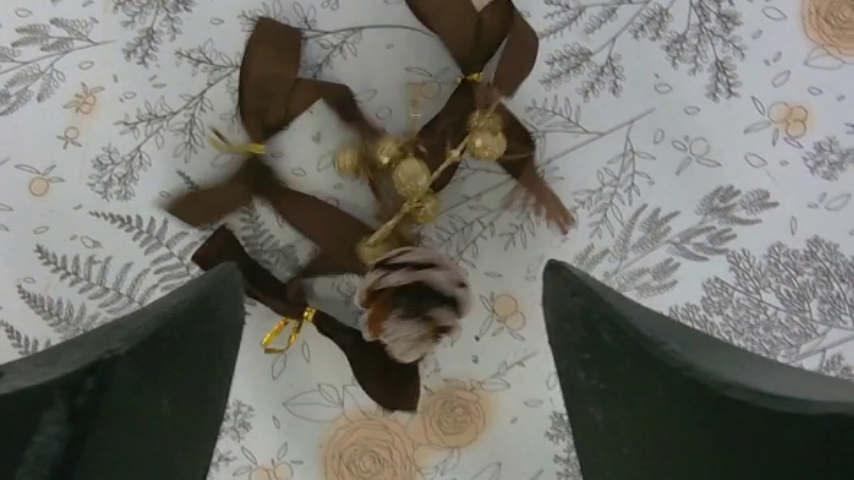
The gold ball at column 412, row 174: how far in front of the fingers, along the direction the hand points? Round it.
roughly 8 centimeters
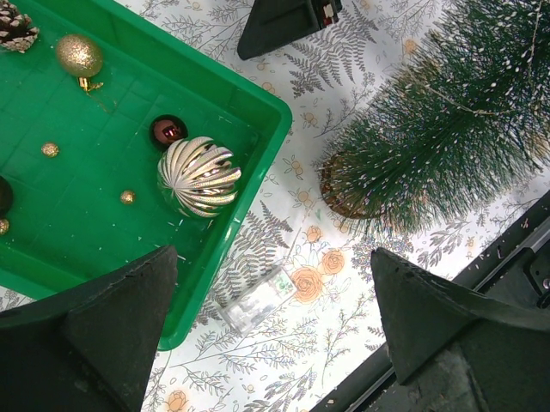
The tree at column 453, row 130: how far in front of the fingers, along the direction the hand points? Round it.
roughly 9 centimeters
